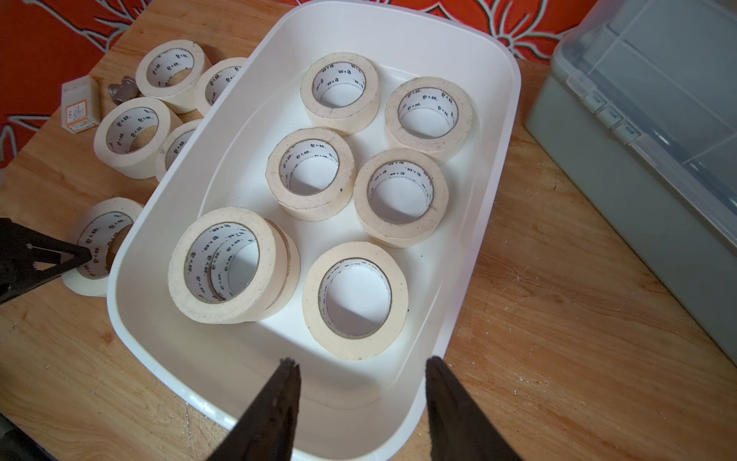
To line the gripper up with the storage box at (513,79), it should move seventeen centimetres right and nine centimetres up.
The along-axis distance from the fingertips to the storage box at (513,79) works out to twenty-seven centimetres.
